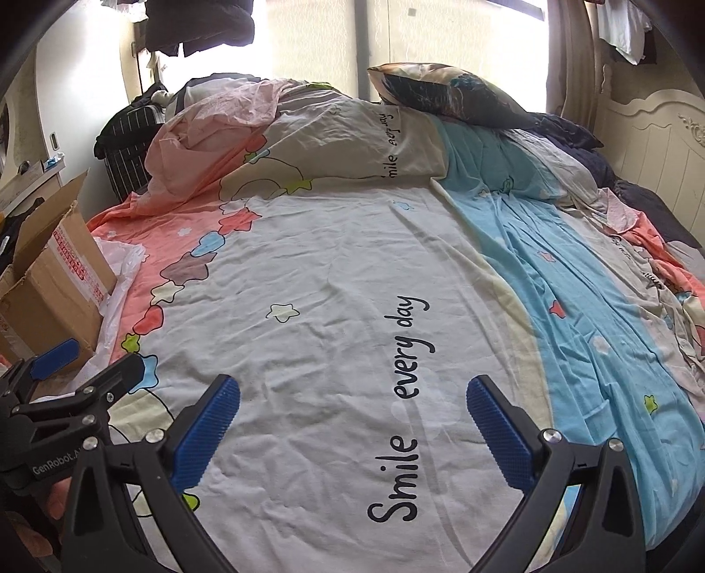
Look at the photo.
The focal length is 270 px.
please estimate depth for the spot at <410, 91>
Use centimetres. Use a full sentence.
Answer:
The estimated depth of the spot at <410, 91> from the camera is 45.8 centimetres.
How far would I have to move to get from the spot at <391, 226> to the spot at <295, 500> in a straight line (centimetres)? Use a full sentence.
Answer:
The segment joining the spot at <391, 226> and the spot at <295, 500> has a length of 34.9 centimetres.
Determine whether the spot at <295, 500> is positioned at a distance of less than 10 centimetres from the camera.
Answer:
no
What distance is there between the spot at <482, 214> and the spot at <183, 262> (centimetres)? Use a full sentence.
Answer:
The distance from the spot at <482, 214> to the spot at <183, 262> is 47.9 centimetres.
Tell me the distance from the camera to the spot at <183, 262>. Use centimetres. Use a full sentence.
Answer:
The camera is separated from the spot at <183, 262> by 34.5 centimetres.
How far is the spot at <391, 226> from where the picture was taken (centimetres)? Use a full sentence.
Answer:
From where the picture was taken, the spot at <391, 226> is about 37.7 centimetres away.
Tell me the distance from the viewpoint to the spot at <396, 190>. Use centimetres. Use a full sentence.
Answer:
From the viewpoint of this photo, the spot at <396, 190> is 46.7 centimetres away.
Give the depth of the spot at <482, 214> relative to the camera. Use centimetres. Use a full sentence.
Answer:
Measured from the camera, the spot at <482, 214> is 39.9 centimetres away.
